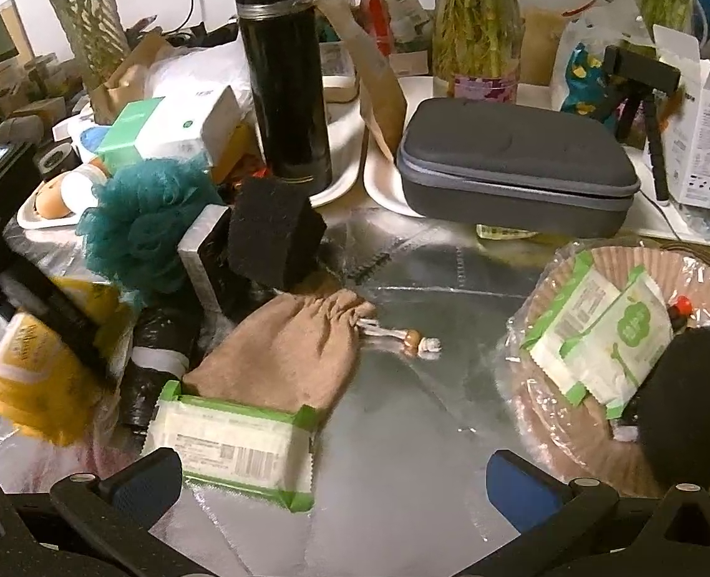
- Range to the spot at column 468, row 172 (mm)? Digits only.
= 356
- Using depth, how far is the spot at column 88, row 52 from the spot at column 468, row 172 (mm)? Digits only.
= 514
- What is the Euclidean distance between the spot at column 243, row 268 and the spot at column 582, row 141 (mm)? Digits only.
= 314
